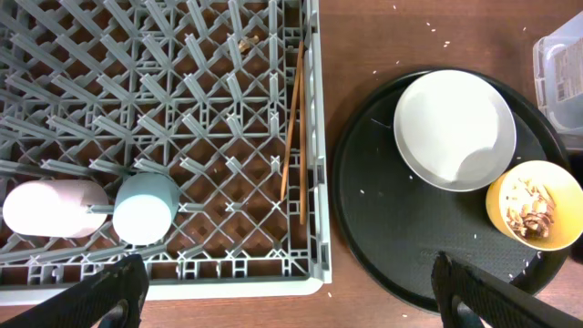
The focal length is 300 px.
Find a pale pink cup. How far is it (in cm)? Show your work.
Position in the image: (50, 209)
Opposite edges: (55, 180), (55, 237)
Size in the image = 237 − 180 = 57 px
Physical size ≈ 6.4 cm
Distance from the camera = focal length × physical size / size in the image = 300 × 6.4 / 57 = 33.7 cm
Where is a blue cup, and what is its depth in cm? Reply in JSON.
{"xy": [146, 209], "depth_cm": 31.2}
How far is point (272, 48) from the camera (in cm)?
44.5
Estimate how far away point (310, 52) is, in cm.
37.2
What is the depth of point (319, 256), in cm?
33.2
